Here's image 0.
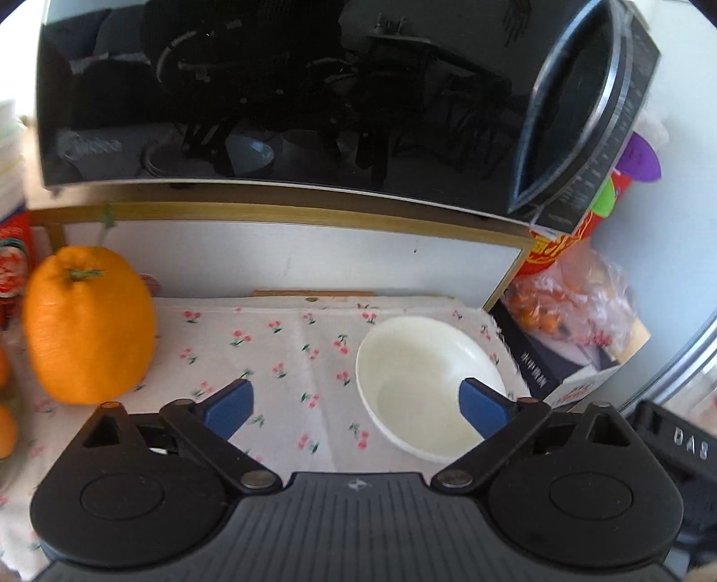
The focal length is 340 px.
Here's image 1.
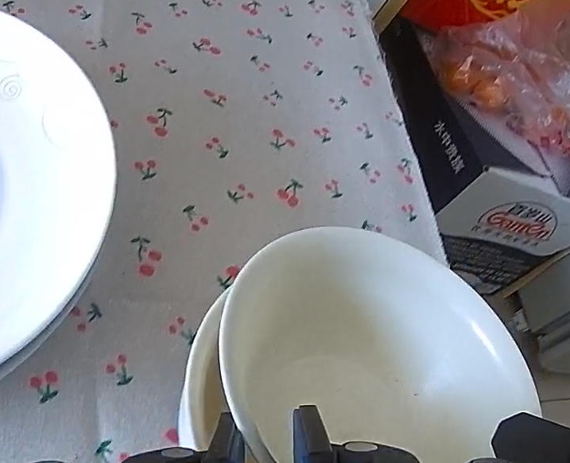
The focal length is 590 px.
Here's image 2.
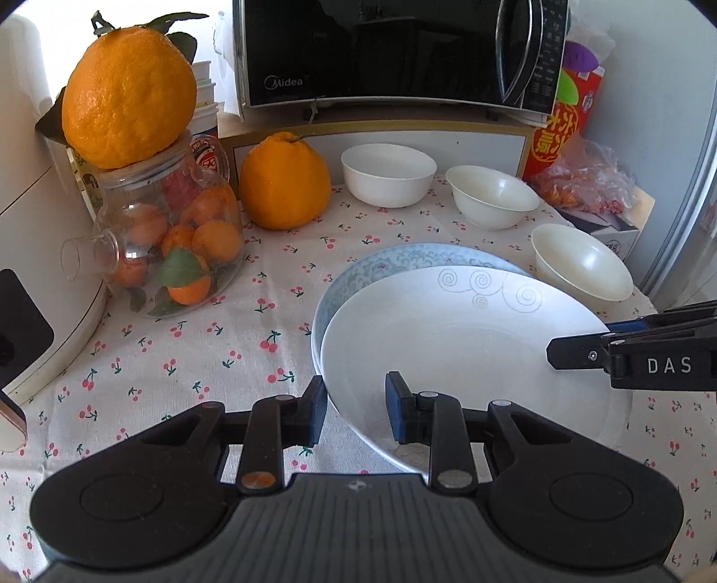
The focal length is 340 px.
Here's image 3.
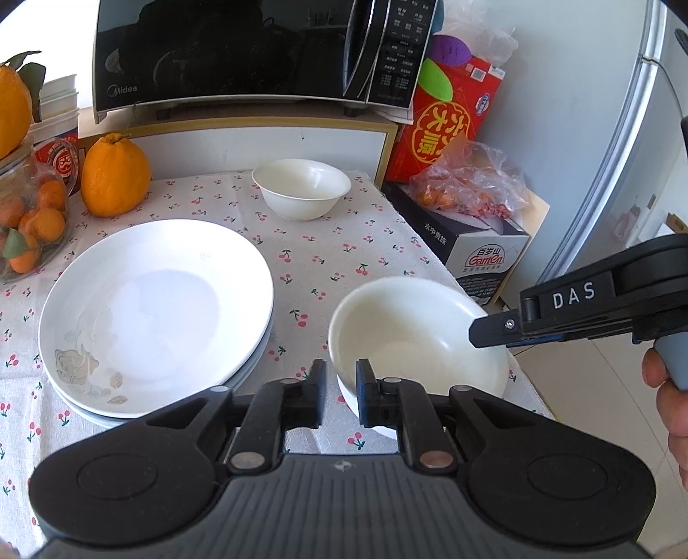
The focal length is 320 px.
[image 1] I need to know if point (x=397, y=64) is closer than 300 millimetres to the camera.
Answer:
No
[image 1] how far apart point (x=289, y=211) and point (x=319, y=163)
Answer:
The distance is about 44 millimetres.
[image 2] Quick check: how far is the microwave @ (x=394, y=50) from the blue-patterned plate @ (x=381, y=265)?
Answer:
Approximately 259 millimetres.
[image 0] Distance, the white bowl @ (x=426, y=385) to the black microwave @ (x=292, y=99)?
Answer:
My estimate is 229 millimetres.
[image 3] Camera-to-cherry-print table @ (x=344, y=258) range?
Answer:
Its depth is about 326 millimetres.
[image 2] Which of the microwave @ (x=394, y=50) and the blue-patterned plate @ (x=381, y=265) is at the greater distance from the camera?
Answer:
The microwave, by depth.
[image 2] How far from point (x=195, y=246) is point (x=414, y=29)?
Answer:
Around 330 millimetres.
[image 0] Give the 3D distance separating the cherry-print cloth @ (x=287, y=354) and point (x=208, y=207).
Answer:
Around 128 millimetres.
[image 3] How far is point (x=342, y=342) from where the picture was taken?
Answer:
Maybe 184 millimetres.
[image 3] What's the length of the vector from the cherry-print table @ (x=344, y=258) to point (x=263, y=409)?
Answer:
Around 255 millimetres, point to point.
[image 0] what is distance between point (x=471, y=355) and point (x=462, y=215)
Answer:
159 millimetres
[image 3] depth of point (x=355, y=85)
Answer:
That's 375 millimetres.
